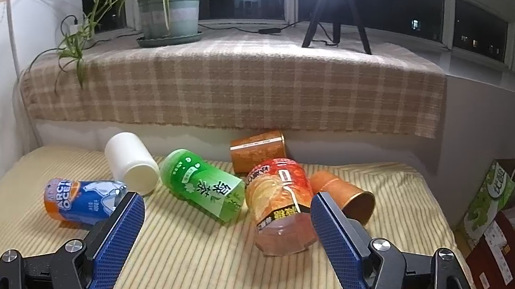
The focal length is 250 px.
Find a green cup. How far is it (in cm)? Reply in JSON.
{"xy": [202, 186], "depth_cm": 30.0}
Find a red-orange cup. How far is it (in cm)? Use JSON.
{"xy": [279, 207], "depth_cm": 23.3}
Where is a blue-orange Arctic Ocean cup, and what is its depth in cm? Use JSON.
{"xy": [83, 203], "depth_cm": 26.4}
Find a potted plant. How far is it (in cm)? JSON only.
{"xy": [168, 13], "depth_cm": 37.8}
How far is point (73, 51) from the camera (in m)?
0.374
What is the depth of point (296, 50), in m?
0.371
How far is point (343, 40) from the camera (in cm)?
49.2
